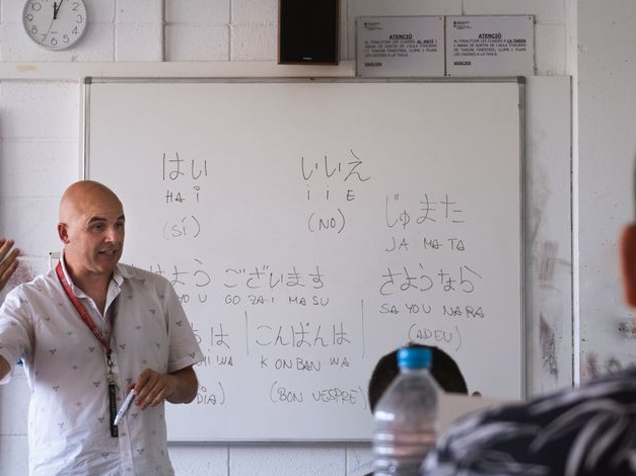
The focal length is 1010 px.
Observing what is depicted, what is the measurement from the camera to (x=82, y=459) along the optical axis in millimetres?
2748

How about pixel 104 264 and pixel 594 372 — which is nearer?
pixel 104 264

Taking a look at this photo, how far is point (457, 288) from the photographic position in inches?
148

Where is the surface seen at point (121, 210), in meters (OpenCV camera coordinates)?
(-0.58, -0.08, 2.99)

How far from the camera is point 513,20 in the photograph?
153 inches

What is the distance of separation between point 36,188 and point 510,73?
6.16ft

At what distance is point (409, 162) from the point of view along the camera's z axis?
3814 millimetres

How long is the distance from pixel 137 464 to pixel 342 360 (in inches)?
45.4

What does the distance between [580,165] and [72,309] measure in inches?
76.5

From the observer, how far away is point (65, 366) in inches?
111

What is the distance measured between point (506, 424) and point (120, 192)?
3.23m

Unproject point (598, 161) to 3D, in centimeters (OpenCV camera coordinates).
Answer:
(105, -29, 373)

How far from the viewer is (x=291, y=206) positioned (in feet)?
12.5

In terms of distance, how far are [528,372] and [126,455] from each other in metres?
1.64

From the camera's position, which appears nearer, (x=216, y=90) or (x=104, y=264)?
(x=104, y=264)

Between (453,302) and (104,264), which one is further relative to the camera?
(453,302)

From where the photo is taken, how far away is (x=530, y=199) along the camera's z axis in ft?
12.4

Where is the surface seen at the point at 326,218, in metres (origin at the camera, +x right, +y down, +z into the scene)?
(0.03, -0.07, 3.81)

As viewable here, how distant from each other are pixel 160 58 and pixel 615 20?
68.4 inches

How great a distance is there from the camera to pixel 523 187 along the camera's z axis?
3.79 meters

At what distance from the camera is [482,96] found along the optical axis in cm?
382
